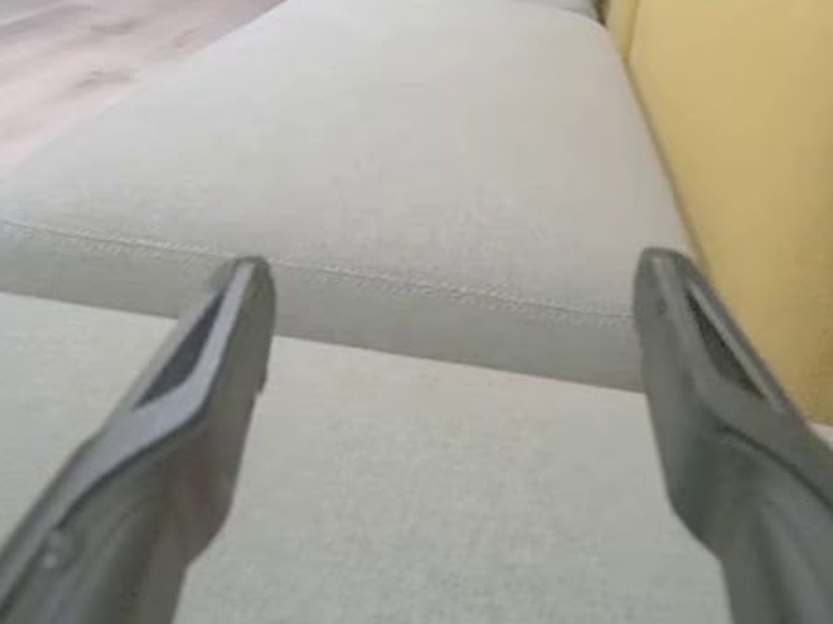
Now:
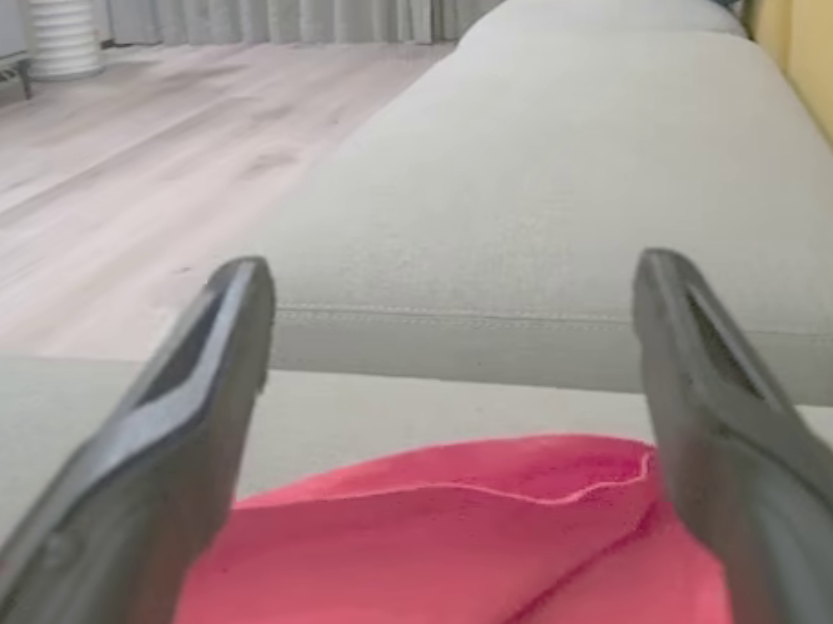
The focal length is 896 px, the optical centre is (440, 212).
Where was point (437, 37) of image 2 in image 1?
out of view
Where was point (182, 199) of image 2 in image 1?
[2, 106]
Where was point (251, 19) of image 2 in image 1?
out of view
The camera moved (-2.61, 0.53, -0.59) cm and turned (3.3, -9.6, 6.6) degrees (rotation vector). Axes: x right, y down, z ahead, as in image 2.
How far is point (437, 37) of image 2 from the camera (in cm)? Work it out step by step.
Match in image 1: out of view, so can't triangulate
Depth by eye ≈ 382.1 cm
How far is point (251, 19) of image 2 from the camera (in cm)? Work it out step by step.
Match in image 1: out of view, so can't triangulate
Depth by eye ≈ 403.4 cm
